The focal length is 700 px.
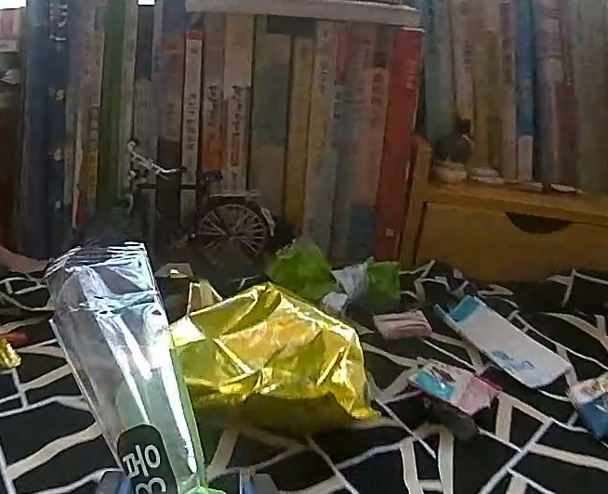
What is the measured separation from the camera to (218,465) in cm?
38.7

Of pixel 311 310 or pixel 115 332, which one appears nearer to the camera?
pixel 115 332

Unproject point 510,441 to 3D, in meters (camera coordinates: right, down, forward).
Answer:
(0.143, 0.126, 0.445)

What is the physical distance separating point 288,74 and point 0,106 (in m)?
0.251

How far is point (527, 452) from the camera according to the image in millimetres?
434

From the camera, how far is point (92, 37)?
54.5 centimetres

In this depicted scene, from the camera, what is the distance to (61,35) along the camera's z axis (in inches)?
20.92

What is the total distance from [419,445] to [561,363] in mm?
171

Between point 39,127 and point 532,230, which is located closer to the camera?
point 39,127

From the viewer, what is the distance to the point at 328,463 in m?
0.401

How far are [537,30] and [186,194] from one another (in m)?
0.375

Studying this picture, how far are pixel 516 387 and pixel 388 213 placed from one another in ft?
0.685

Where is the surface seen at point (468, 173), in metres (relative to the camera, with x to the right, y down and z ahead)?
(0.159, -0.073, 0.662)

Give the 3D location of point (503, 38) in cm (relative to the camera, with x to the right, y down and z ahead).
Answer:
(19.5, -20.0, 63.2)

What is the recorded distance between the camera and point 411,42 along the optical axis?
0.575 meters

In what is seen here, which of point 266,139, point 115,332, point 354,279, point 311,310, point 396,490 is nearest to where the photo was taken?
point 115,332

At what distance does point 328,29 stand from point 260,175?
0.149 meters

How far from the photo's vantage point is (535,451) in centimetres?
43.5

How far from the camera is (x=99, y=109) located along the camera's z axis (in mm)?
580

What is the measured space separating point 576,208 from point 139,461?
59.0 cm

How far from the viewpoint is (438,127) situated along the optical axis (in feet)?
2.093

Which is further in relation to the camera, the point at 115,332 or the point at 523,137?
the point at 523,137

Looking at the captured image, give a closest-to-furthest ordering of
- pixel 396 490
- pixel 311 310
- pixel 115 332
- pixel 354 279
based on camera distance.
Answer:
pixel 115 332
pixel 396 490
pixel 311 310
pixel 354 279
